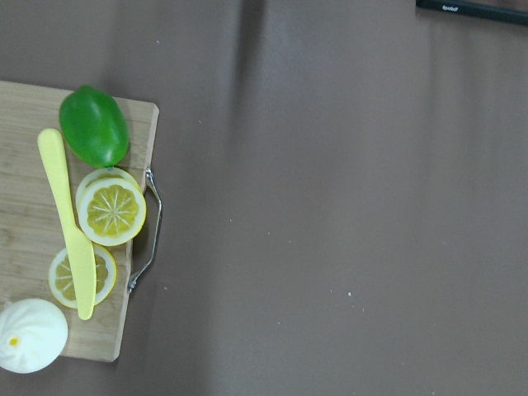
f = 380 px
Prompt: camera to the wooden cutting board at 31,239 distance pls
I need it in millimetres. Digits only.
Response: 345

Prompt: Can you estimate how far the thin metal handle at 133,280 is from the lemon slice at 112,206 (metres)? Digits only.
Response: 0.072

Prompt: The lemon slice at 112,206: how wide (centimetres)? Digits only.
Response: 5.8

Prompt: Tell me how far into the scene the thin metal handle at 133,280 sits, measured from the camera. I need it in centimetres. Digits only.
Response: 35.1

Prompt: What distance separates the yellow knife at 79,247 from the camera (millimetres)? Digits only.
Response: 337

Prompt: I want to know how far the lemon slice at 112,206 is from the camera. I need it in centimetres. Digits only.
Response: 33.6

